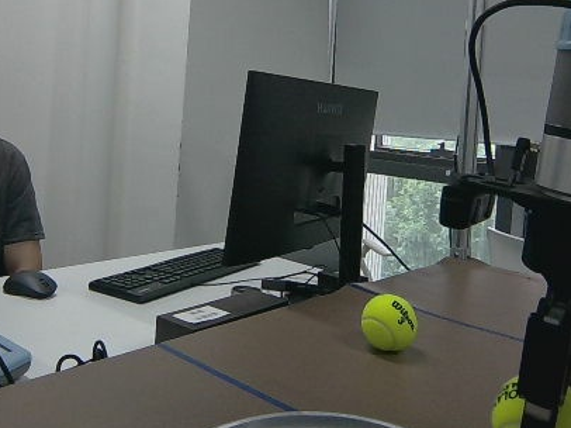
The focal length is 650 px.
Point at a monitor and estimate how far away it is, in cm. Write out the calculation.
Position in the image: (305, 135)
Opposite edges: (293, 251), (316, 81)
Size in the image = √((316 - 293)² + (251 - 81)²) = 172 px
True size ≈ 31.5 cm
Depth = focal length × true size / size in the image = 650 × 31.5 / 172 = 119.0 cm
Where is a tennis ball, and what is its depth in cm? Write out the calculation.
Position in the image: (390, 325)
Opposite edges: (389, 294), (389, 351)
Size in the image = 351 - 294 = 57 px
True size ≈ 6.7 cm
Depth = focal length × true size / size in the image = 650 × 6.7 / 57 = 76.4 cm
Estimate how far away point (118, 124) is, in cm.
258.0
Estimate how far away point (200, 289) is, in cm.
134.5
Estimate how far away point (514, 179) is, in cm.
48.8
